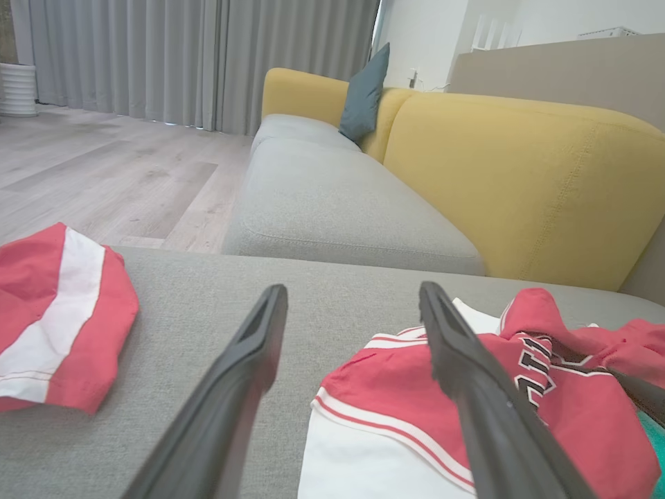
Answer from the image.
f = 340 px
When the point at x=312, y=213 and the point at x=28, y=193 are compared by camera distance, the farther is the point at x=28, y=193.
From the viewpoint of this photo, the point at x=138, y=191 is 163 cm away.
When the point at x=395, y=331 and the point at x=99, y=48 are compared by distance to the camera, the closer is the point at x=395, y=331.
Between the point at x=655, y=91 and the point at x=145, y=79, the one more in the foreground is the point at x=655, y=91.
